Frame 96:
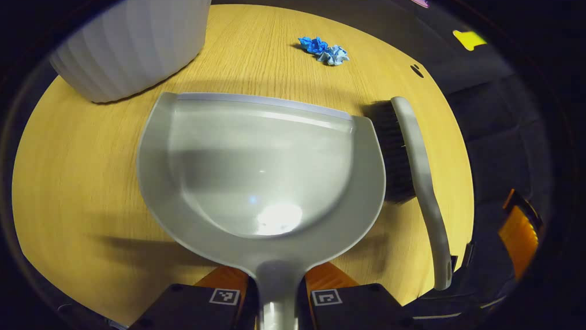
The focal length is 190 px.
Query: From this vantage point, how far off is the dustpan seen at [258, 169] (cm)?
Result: 14.6 centimeters
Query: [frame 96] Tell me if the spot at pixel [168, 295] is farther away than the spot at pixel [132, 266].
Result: Nope
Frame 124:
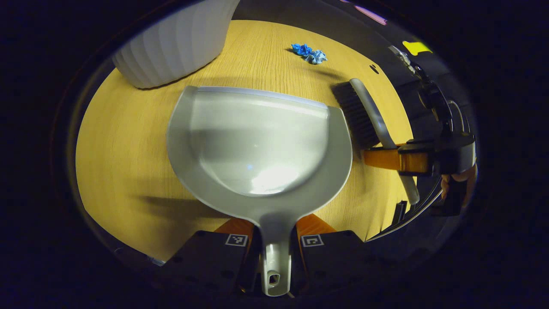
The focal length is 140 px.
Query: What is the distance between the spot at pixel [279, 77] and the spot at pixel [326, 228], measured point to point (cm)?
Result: 21.5 centimeters
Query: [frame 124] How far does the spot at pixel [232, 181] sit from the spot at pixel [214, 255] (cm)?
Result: 8.8 centimeters
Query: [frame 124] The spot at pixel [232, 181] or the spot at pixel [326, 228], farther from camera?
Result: The spot at pixel [232, 181]
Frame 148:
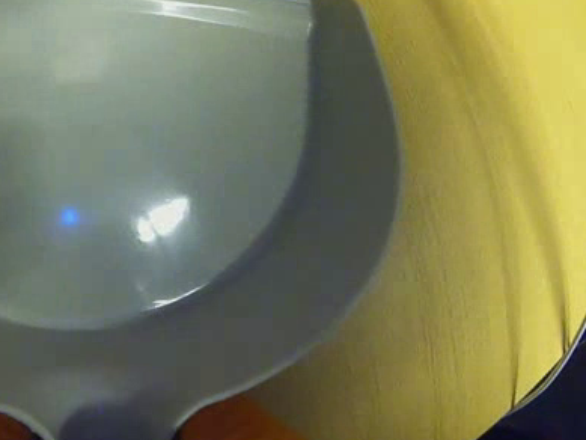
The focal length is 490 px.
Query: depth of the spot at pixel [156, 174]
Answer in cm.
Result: 13.0 centimeters
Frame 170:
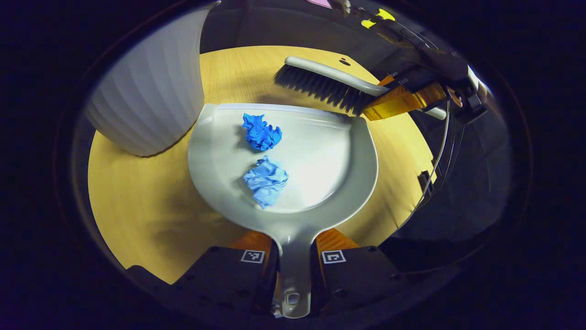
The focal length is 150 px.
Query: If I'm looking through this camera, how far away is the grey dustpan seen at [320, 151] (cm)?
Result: 15.1 centimeters
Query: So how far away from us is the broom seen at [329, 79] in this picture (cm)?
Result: 12.2 centimeters
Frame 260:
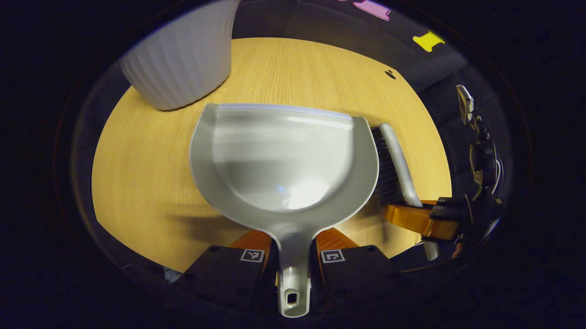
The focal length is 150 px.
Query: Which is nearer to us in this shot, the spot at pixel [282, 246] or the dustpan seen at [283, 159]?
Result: The spot at pixel [282, 246]
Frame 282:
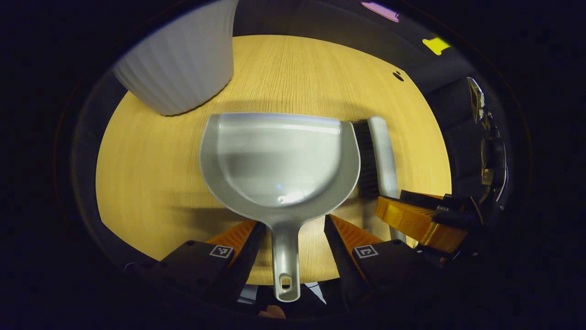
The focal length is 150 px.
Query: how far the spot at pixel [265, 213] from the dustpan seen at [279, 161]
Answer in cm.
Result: 6.0 centimeters
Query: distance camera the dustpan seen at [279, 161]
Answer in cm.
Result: 14.9 centimeters
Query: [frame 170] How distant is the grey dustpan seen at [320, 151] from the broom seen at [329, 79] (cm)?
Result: 8.9 centimeters
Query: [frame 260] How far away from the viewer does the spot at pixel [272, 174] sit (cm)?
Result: 14.5 centimeters
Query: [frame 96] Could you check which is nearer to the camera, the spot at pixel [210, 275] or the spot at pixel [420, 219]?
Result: The spot at pixel [210, 275]
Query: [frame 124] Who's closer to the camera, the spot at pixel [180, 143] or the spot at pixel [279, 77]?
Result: The spot at pixel [180, 143]
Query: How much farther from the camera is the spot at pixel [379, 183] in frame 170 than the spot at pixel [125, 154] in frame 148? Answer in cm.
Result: 6.5 centimeters
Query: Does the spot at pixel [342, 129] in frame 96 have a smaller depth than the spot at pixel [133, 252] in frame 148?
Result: Nope
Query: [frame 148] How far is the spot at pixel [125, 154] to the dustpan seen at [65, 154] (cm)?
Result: 1.7 centimeters
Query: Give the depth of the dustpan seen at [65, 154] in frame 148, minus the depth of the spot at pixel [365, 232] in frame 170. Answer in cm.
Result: -4.8 centimeters
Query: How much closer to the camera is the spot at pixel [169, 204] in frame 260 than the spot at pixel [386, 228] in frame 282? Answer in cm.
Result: 4.2 centimeters
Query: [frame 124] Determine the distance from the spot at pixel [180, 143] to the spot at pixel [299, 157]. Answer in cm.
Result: 12.7 centimeters
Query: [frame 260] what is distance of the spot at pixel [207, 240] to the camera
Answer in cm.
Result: 12.5 centimeters
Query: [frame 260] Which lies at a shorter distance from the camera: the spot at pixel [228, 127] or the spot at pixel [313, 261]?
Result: The spot at pixel [313, 261]
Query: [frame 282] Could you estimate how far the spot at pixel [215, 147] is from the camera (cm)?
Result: 13.5 centimeters
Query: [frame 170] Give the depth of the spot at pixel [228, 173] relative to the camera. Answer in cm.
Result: 13.4 centimeters
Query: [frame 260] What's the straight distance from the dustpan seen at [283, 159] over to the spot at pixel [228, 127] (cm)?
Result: 7.3 centimeters
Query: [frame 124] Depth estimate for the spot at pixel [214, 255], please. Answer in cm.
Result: 5.2 centimeters
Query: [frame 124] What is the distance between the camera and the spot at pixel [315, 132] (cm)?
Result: 15.6 centimeters
